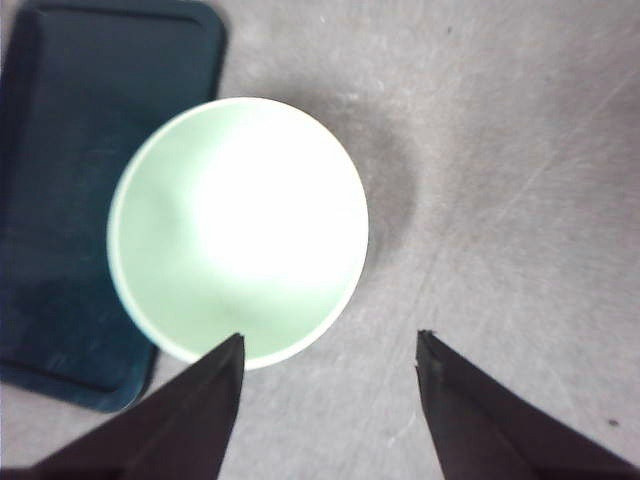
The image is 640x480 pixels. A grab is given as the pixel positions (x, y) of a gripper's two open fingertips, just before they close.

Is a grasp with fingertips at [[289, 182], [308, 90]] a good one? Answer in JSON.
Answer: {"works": true}

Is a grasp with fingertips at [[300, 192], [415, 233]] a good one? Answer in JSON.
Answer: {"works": true}

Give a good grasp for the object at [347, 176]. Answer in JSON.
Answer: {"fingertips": [[206, 369], [227, 307]]}

